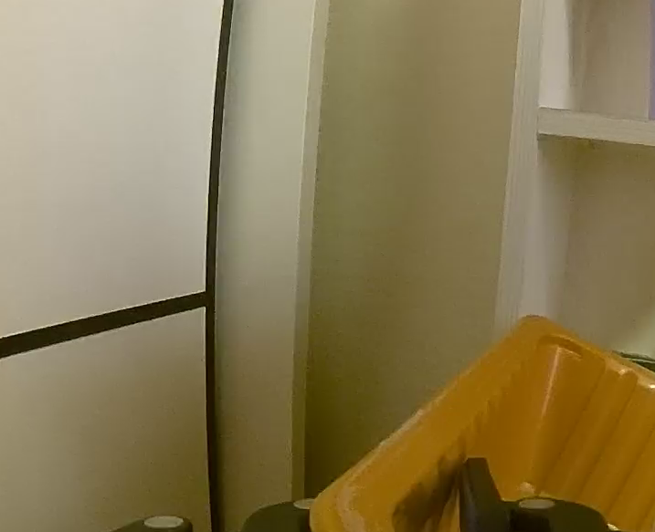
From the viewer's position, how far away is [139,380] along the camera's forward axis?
0.412m

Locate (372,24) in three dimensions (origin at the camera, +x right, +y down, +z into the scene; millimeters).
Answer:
(26, -162, 435)

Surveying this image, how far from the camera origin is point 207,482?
0.499m

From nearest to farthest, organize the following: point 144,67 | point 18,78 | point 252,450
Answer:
point 18,78
point 144,67
point 252,450

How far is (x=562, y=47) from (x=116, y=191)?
0.255 metres

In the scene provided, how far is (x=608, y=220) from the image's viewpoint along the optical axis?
0.374 metres

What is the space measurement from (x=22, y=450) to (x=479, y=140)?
324 millimetres

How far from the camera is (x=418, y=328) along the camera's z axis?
0.451m

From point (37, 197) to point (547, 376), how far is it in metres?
0.263

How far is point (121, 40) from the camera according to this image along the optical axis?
0.364 meters

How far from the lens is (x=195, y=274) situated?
449 mm

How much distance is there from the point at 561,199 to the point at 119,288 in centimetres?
25.8

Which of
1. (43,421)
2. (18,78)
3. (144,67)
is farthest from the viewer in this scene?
(144,67)

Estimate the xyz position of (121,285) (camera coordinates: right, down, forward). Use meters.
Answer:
(-0.122, 0.010, 0.393)

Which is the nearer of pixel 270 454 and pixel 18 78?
pixel 18 78

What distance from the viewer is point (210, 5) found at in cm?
41.9

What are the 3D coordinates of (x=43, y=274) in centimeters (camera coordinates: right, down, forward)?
(-15.1, 0.2, 34.0)

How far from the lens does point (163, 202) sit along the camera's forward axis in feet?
1.359

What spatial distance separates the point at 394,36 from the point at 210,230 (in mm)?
176

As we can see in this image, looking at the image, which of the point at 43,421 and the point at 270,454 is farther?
the point at 270,454

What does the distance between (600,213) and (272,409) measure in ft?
0.827

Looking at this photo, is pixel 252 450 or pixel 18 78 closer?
pixel 18 78

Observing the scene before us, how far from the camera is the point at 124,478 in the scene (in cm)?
40.7
